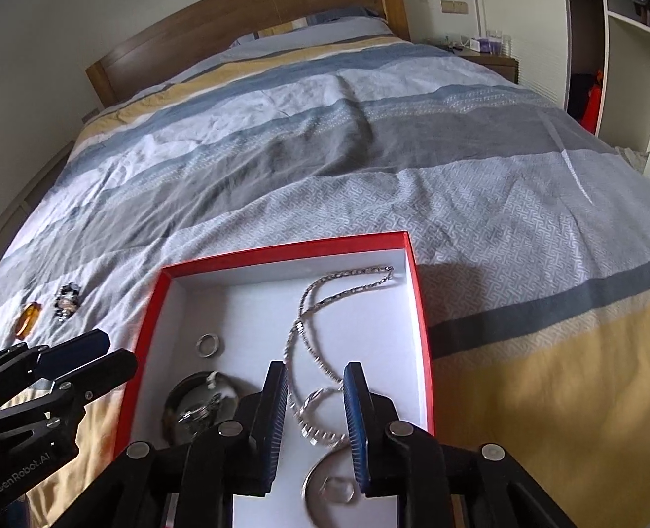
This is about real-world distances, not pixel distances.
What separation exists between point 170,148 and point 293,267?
0.547 m

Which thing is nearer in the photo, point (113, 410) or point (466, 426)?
point (466, 426)

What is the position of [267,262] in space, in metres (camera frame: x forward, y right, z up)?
(0.229, -0.044, 0.001)

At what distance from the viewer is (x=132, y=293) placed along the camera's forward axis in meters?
0.285

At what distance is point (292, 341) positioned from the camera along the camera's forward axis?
0.210 m

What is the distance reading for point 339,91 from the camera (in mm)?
530

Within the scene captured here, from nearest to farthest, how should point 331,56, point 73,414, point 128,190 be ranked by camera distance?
1. point 73,414
2. point 128,190
3. point 331,56

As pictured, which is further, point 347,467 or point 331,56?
point 331,56

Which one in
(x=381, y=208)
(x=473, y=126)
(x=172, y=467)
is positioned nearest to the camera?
(x=172, y=467)

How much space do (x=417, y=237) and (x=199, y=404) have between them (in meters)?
0.211

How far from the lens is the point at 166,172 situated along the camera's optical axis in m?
0.483

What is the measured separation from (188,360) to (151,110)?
131.8 centimetres

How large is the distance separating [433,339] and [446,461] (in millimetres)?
125

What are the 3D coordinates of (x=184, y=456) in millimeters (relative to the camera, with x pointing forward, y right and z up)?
(62, -37, -50)

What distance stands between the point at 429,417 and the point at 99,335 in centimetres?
20.3

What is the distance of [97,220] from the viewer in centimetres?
44.7

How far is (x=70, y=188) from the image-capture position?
2.488 ft

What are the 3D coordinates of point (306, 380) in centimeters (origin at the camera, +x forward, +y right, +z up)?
(19.0, -1.2, -7.6)

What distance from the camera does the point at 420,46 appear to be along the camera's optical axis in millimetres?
810

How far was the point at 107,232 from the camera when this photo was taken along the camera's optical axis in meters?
0.401

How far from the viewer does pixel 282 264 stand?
230mm

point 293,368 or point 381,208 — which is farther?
point 381,208

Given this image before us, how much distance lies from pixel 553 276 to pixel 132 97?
1.777 metres
